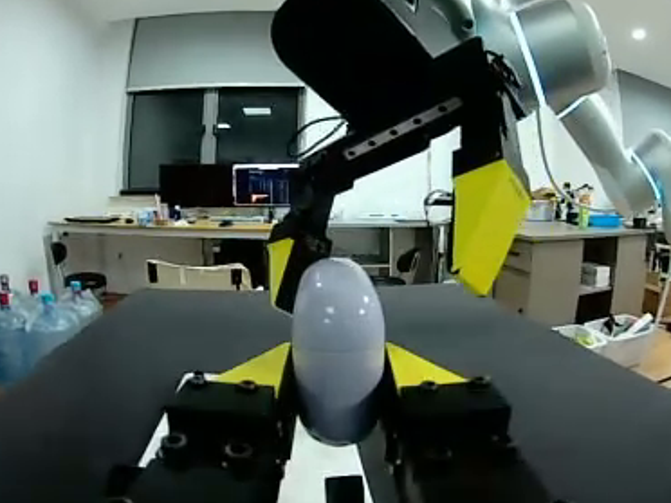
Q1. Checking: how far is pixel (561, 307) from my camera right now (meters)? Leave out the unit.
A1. 1.75

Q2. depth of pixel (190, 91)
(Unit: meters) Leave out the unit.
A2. 2.74

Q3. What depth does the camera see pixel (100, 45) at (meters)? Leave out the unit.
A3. 2.45

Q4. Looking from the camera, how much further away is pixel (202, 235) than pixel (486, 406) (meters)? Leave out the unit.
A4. 2.11

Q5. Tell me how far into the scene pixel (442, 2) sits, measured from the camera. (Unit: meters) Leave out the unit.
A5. 0.20

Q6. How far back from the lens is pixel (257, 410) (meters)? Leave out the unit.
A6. 0.08

